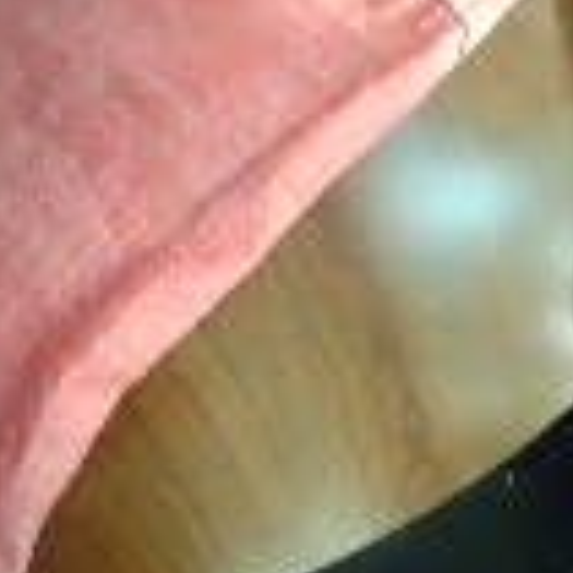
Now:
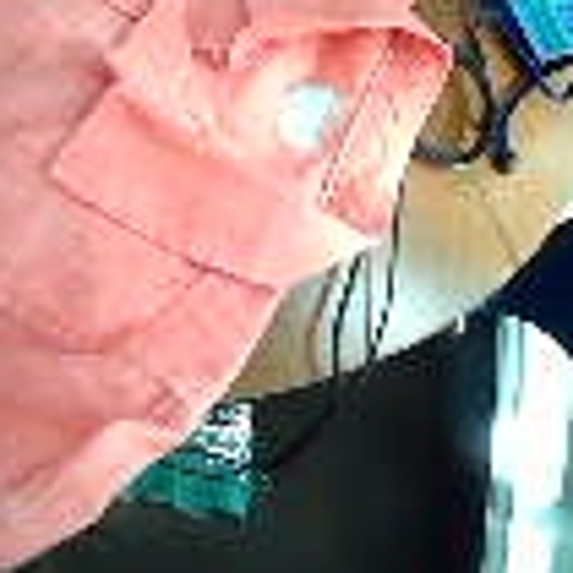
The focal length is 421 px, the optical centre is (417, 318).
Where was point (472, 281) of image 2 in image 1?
out of view
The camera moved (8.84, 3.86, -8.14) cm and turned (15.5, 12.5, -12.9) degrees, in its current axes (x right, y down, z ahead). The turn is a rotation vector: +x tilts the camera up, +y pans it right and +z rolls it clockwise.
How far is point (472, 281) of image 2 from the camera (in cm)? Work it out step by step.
In image 1: out of view, so can't triangulate
Estimated depth ≈ 32.0 cm
